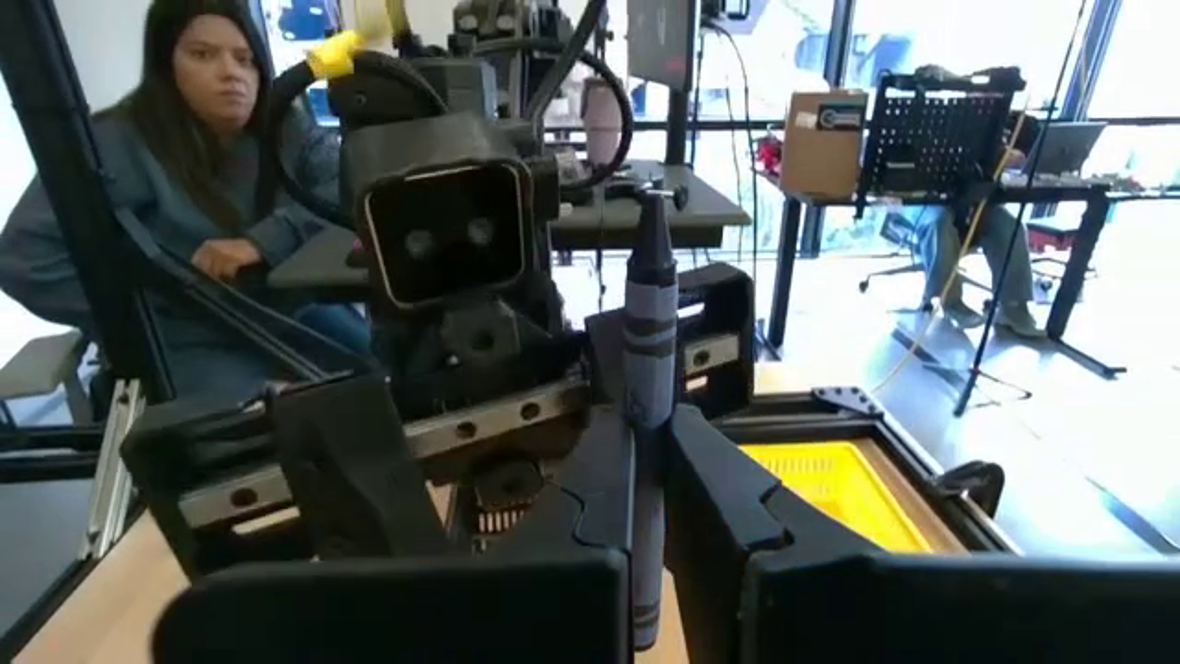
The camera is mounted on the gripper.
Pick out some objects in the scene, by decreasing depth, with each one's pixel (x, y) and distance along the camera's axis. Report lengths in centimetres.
black office chair: [896, 229], 346.6 cm
laptop: [1066, 146], 238.0 cm
cardboard box: [823, 135], 214.7 cm
black desk: [319, 266], 97.0 cm
yellow plastic basket: [836, 478], 54.8 cm

